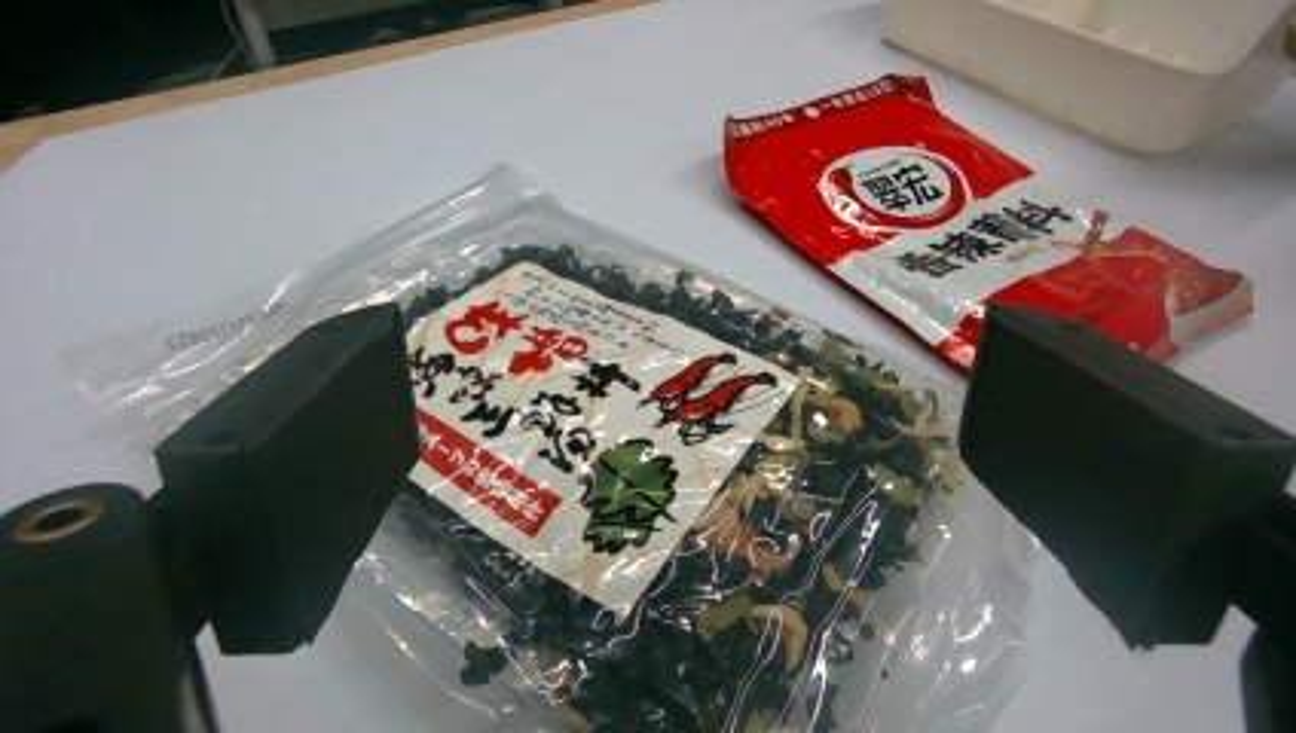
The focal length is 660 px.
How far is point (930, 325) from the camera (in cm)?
25.8
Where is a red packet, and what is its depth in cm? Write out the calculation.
Pixel: (979, 230)
Endpoints: (763, 114), (1165, 360)
Size in the image = sqrt((1165 - 763)^2 + (360 - 114)^2) = 471 px
Actual size ≈ 21.1 cm
Depth = focal length * actual size / size in the image = 660 * 21.1 / 471 = 29.6 cm
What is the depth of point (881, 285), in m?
0.276
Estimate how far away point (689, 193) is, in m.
0.330
